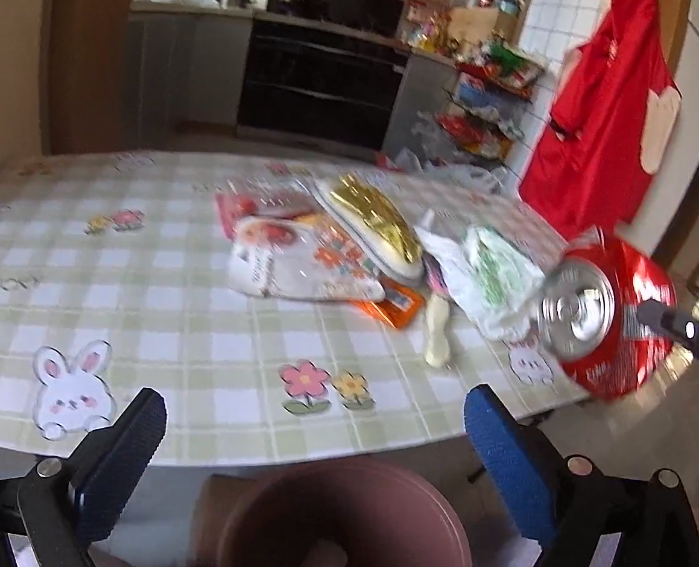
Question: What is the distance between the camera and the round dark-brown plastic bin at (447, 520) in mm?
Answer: About 342 mm

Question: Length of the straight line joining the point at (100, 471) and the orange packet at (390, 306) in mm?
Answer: About 362 mm

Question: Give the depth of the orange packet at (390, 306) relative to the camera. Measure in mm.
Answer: About 409 mm

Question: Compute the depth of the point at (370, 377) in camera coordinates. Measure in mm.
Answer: About 332 mm

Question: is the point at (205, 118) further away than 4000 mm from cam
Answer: No

